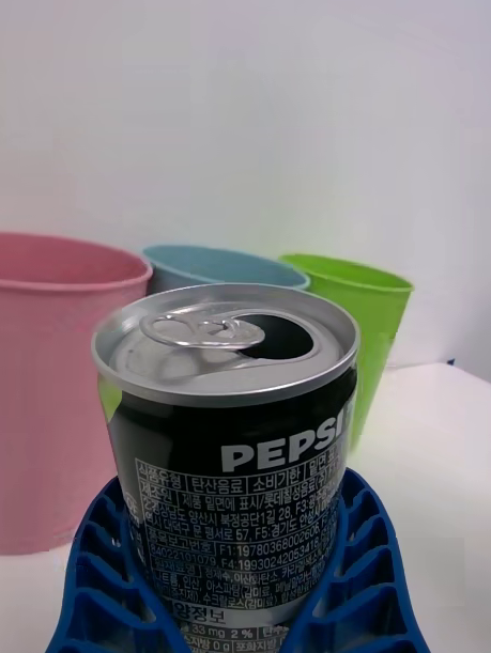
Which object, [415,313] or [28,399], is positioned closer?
[28,399]

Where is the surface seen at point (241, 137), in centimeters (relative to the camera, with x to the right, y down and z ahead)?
(-0.5, -20.8, 46.4)

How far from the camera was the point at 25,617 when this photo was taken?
27.7 cm

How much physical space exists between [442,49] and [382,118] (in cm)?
12.6

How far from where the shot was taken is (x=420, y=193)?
661 mm

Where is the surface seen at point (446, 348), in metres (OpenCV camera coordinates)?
(0.435, 0.049, 0.910)

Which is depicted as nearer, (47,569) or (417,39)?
(47,569)

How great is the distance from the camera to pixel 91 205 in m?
0.408

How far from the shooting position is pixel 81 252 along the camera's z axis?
38.9 centimetres

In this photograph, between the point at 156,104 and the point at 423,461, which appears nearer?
the point at 156,104

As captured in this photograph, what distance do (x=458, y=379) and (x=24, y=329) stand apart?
2.711 ft

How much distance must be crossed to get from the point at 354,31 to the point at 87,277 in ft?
1.361

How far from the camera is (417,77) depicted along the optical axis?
56.4cm

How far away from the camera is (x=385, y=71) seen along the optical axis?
0.533m

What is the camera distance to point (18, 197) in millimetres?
373

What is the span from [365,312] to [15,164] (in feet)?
1.184

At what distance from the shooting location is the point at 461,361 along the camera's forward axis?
0.973 m

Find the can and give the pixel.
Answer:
(232,461)
